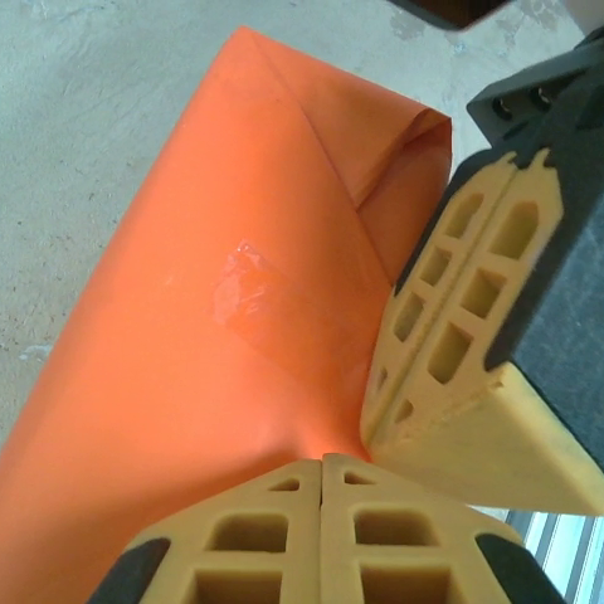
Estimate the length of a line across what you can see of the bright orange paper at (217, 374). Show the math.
True size: about 6.3 cm
Opposite edges: (78, 304), (360, 447)
Size in the image = sqrt((360 - 78)^2 + (447 - 304)^2) = 316 px
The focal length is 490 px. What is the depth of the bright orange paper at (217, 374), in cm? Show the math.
Distance = focal length * true size / size in the image = 490 * 6.3 / 316 = 9.8 cm
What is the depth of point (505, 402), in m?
0.07
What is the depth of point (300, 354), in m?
0.10
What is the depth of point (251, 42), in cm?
11.7
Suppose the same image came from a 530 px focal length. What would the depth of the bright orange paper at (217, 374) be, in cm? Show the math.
Distance = focal length * true size / size in the image = 530 * 6.3 / 316 = 10.6 cm
